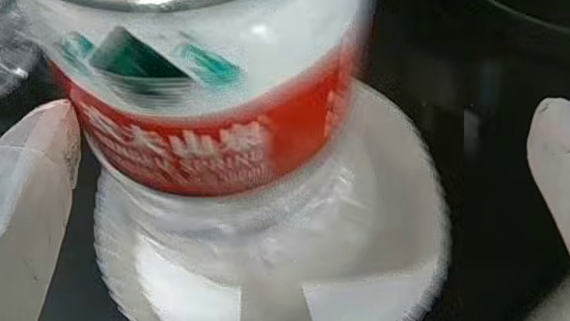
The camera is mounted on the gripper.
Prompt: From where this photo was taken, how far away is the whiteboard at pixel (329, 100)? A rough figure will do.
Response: No whiteboard in this image

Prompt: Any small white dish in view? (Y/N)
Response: Y

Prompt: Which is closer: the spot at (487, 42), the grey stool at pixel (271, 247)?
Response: No grey stool visible

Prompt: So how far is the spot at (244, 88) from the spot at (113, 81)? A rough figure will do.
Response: Around 1 inch

